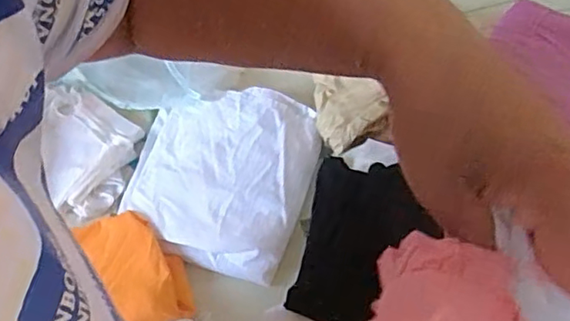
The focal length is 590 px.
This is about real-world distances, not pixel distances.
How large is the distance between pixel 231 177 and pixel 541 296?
0.42 m

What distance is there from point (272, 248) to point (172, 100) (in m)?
0.22

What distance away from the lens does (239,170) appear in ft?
1.98

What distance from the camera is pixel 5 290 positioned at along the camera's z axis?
16.3cm

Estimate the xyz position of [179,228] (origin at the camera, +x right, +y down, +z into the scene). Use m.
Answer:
(-0.102, 0.066, 0.568)

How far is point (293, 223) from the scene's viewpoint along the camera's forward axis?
57.9cm

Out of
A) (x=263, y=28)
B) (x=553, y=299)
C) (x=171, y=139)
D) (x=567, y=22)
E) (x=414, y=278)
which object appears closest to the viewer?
(x=553, y=299)

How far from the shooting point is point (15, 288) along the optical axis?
0.16 meters

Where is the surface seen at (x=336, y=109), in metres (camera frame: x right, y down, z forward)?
(0.055, -0.054, 0.636)

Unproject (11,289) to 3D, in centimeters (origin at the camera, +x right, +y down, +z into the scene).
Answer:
(-7.6, 3.6, 16.4)

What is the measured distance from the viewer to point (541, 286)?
8.22 inches

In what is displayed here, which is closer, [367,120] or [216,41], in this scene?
[216,41]

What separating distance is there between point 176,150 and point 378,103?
219 millimetres

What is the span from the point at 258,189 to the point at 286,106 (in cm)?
11.2

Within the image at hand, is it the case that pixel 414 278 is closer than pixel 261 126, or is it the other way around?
pixel 414 278

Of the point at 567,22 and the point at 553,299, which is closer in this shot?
the point at 553,299

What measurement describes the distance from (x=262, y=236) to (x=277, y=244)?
0.02 meters

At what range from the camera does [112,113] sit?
0.67 metres

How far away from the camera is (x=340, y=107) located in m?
0.64

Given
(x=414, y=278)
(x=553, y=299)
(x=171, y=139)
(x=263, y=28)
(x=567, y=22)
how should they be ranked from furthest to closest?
(x=171, y=139) → (x=567, y=22) → (x=263, y=28) → (x=414, y=278) → (x=553, y=299)

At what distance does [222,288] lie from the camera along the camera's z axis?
1.875 feet

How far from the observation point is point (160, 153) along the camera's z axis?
2.058 ft

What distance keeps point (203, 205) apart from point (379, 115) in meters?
0.21
